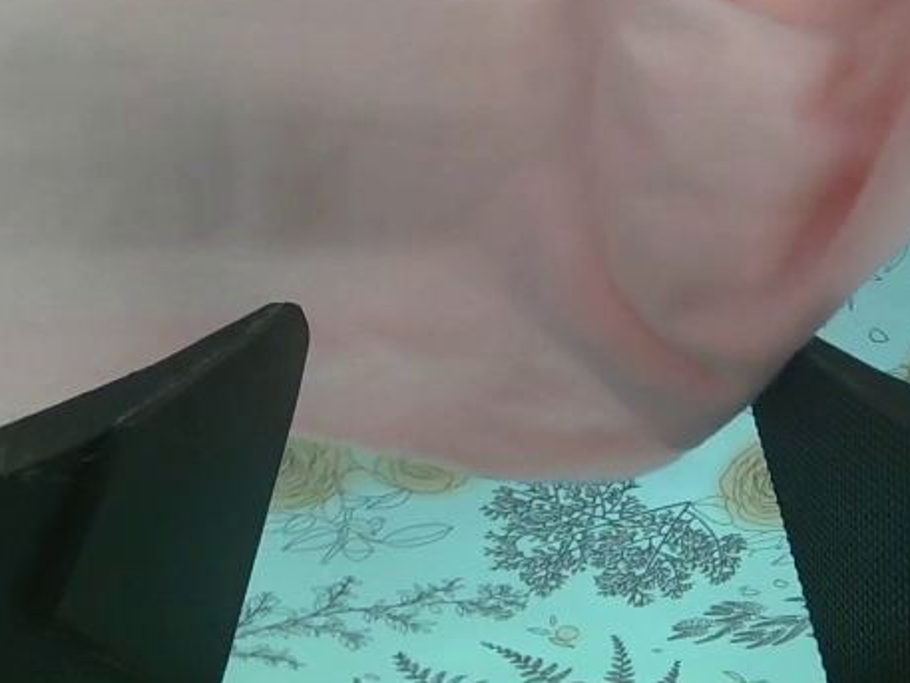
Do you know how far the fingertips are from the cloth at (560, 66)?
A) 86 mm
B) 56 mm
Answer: B
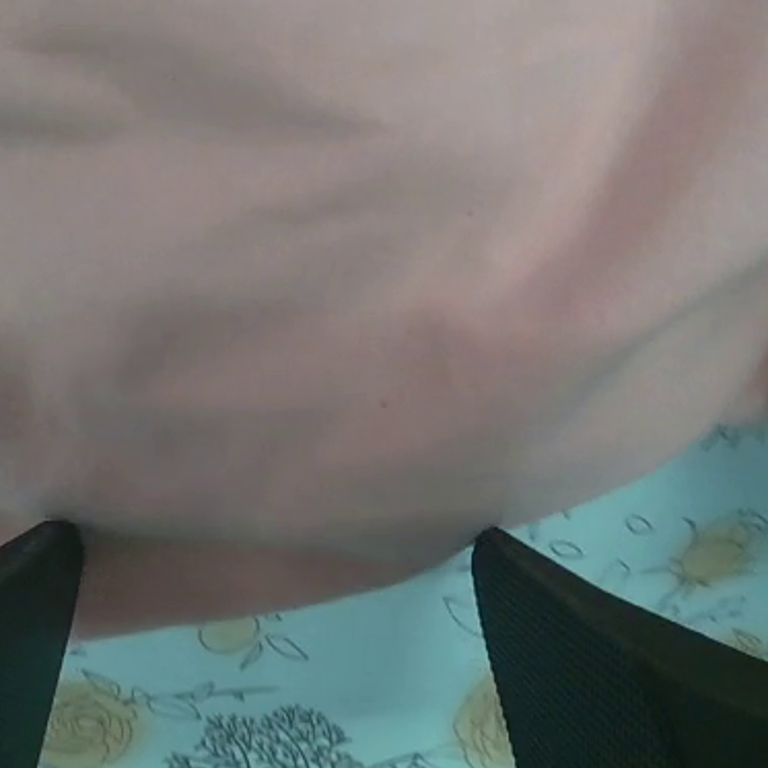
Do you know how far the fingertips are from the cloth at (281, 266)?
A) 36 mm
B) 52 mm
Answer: B
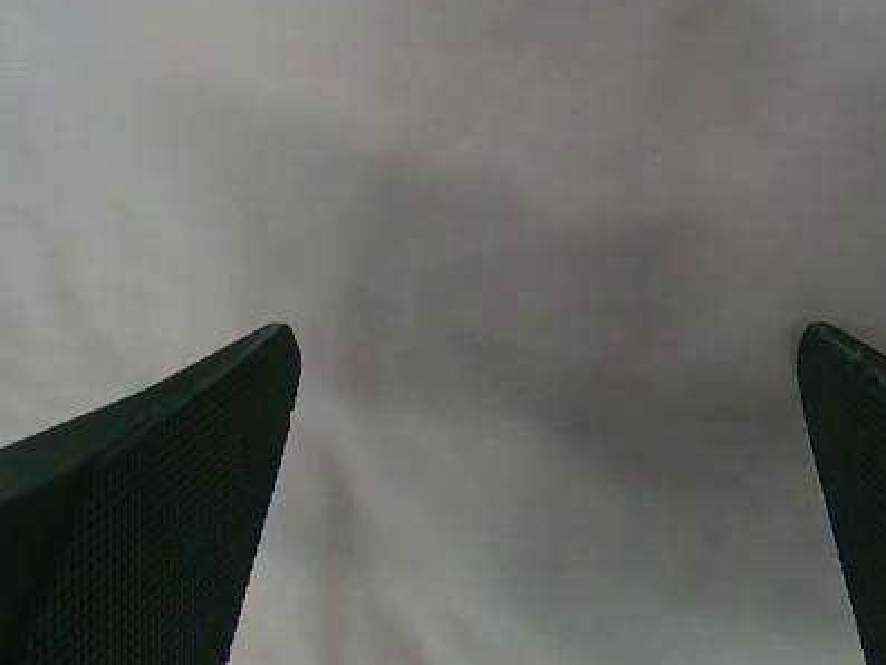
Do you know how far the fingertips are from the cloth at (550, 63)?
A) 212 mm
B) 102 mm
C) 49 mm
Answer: C
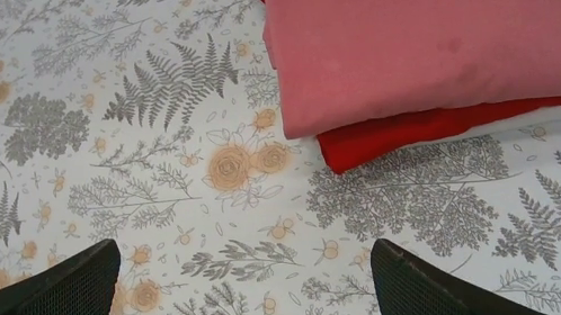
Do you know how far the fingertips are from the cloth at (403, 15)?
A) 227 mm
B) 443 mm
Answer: A
